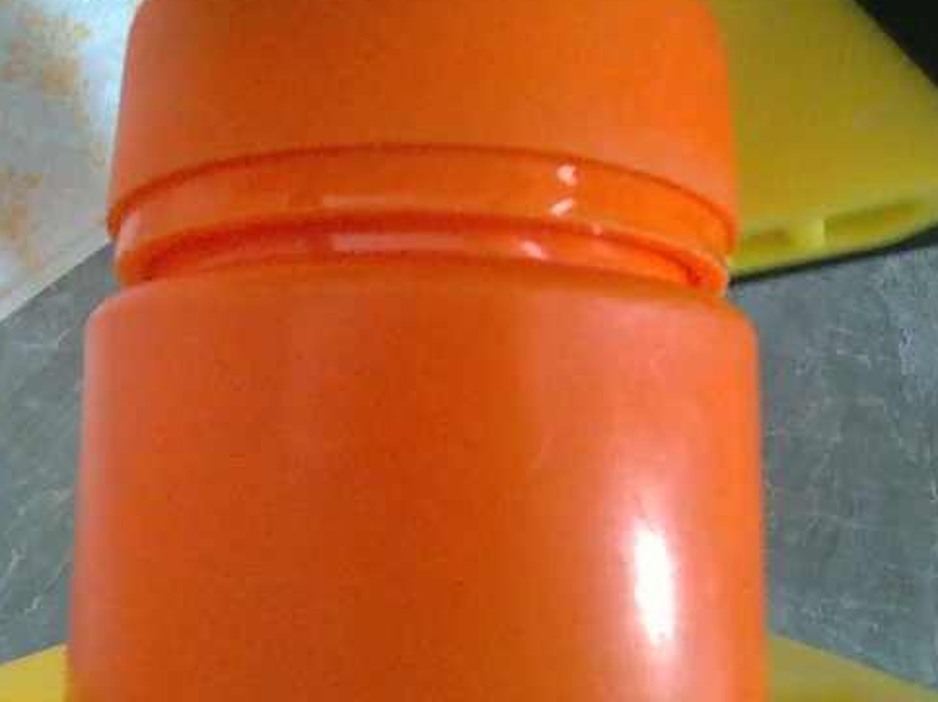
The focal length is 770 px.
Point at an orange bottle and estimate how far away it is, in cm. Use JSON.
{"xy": [419, 545], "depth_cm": 4.8}
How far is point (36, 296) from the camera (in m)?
0.452
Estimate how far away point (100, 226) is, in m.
0.508
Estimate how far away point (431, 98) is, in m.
0.051
